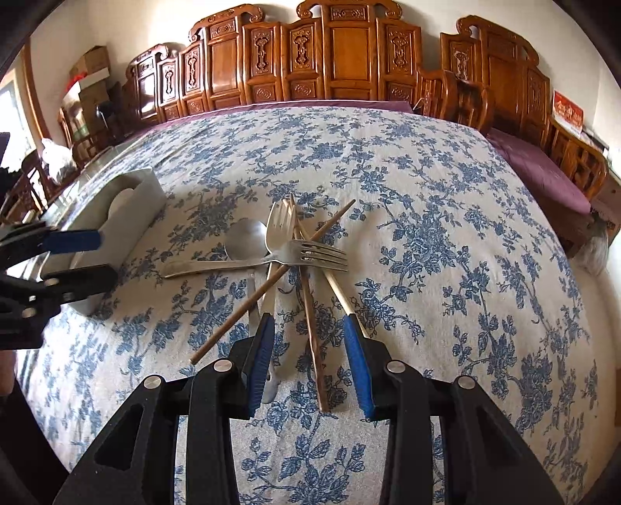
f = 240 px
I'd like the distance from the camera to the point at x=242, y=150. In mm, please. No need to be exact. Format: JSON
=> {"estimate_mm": 368}
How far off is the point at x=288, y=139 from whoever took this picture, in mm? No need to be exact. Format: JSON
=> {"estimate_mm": 380}
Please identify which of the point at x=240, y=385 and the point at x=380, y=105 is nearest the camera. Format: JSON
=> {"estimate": "point at x=240, y=385"}
